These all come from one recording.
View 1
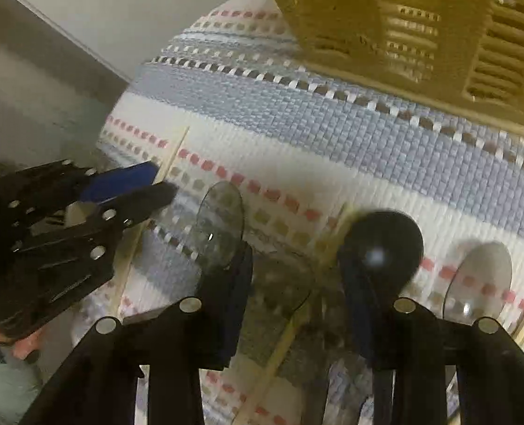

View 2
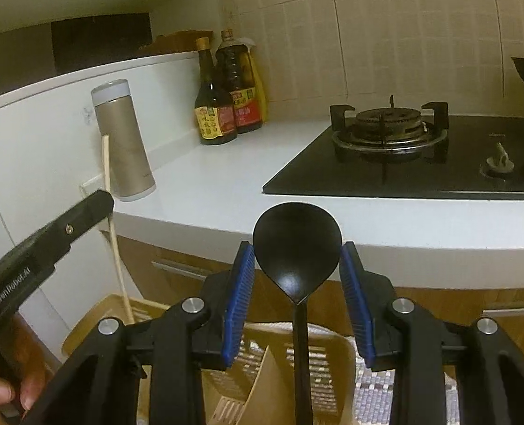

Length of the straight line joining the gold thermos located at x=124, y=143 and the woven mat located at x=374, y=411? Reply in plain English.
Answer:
The 3D distance between the gold thermos located at x=124, y=143 and the woven mat located at x=374, y=411 comes to 50.0 cm.
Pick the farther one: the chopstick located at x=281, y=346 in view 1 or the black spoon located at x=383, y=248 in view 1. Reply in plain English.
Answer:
Looking at the chopstick located at x=281, y=346 in view 1 and the black spoon located at x=383, y=248 in view 1, the one further back is the chopstick.
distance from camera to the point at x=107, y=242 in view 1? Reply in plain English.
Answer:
The range from the camera to the point at x=107, y=242 in view 1 is 13.8 cm.
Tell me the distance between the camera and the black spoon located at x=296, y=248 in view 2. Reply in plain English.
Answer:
The distance between the lens and the black spoon located at x=296, y=248 in view 2 is 12.3 cm.
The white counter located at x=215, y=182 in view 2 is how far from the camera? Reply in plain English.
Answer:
The camera's distance to the white counter located at x=215, y=182 in view 2 comes out to 46.8 cm.
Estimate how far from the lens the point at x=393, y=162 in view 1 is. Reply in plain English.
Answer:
Seen from the camera, the point at x=393, y=162 in view 1 lies at a depth of 13.9 cm.
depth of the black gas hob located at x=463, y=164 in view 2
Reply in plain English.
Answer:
The camera is separated from the black gas hob located at x=463, y=164 in view 2 by 32.4 cm.
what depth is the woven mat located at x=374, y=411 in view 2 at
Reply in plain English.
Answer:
The estimated depth of the woven mat located at x=374, y=411 in view 2 from the camera is 19.8 cm.
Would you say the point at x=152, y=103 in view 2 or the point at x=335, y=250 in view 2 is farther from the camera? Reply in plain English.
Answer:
Comparing the point at x=335, y=250 in view 2 and the point at x=152, y=103 in view 2, the more distant object is the point at x=152, y=103 in view 2.
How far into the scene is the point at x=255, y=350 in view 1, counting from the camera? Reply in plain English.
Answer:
Seen from the camera, the point at x=255, y=350 in view 1 lies at a depth of 15.9 cm.
